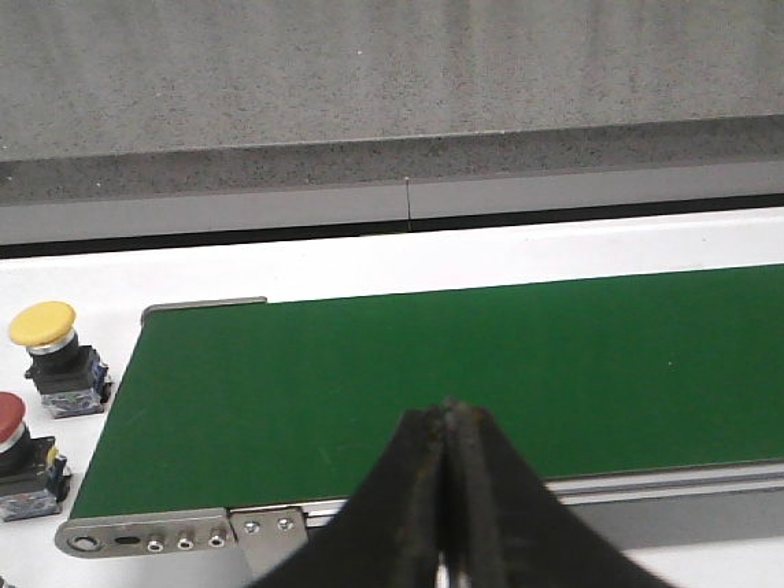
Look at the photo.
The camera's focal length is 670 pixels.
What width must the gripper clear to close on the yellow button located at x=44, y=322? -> Something like 3.6 centimeters.
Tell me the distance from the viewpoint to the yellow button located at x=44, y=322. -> Approximately 41.7 centimeters.
